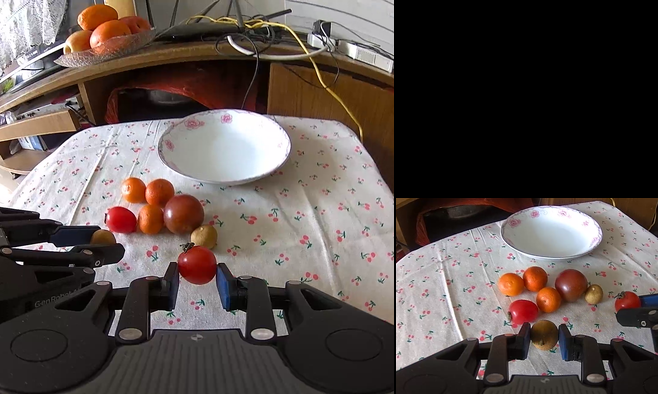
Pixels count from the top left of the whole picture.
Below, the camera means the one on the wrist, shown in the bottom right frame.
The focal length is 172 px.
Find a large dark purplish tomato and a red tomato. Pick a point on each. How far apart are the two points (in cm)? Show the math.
Large dark purplish tomato: pixel (571, 285), depth ≈ 20.9 cm
Red tomato: pixel (523, 312), depth ≈ 19.0 cm
Gap in the image plane ≈ 6.4 cm
Depth gap = 20.9 - 19.0 = 1.9 cm
Distance = sqrt(gap in the image plane^2 + depth gap^2) = sqrt(6.4^2 + 1.9^2) = 6.7 cm
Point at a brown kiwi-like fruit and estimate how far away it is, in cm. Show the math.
Pixel: (544, 337)
Edges: (544, 319), (544, 350)
Apparent span = 350 - 319 = 31 px
Real span ≈ 2.7 cm
Depth = focal length * real span / apparent span = 172 * 2.7 / 31 = 15.0 cm
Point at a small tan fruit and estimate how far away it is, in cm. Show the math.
Pixel: (594, 294)
Edges: (589, 303), (599, 285)
Apparent span = sqrt((599 - 589)^2 + (303 - 285)^2) = 21 px
Real span ≈ 2.7 cm
Depth = focal length * real span / apparent span = 172 * 2.7 / 21 = 22.1 cm
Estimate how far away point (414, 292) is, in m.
0.224
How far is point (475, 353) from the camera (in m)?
0.085
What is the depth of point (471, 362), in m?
0.075
